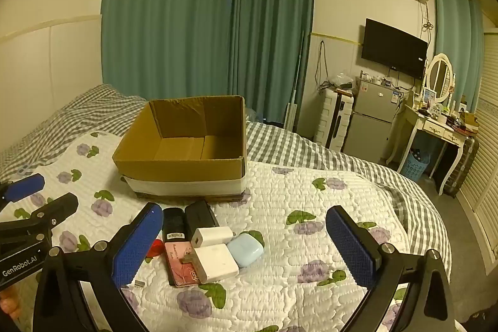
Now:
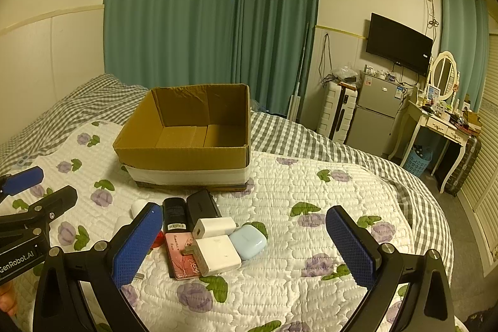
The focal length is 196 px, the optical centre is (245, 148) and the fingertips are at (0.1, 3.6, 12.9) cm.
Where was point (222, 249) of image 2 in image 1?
[220, 257]
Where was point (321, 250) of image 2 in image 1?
[317, 257]
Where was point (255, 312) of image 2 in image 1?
[253, 317]
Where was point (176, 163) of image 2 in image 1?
[174, 175]
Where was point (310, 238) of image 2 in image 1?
[305, 246]
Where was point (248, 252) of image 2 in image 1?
[246, 260]
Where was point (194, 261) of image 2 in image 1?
[193, 269]
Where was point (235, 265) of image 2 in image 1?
[232, 272]
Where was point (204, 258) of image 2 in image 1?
[202, 266]
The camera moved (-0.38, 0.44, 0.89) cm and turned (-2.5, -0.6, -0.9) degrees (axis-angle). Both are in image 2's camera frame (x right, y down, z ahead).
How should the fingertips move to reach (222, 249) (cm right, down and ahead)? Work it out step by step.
Match in image 1: (220, 257)
Lens distortion: too large to triangulate
Estimated depth ~ 22.9 cm
Right of the camera ~ -3.0 cm
Down from the camera ~ 13.1 cm
Offset = (right, down, depth) - fingertips = (-3.0, 13.1, 22.9) - (0.1, 3.6, 12.9) = (-3.1, 9.5, 10.0) cm
Between the fingers? no
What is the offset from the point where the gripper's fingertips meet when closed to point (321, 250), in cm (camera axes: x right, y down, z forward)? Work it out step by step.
Match in image 1: (317, 257)
Lens distortion: too large to triangulate
Estimated depth ~ 22.5 cm
Right of the camera ~ 10.3 cm
Down from the camera ~ 13.9 cm
Offset = (right, down, depth) - fingertips = (10.3, 13.9, 22.5) - (0.1, 3.6, 12.9) = (10.2, 10.3, 9.6) cm
Between the fingers? no
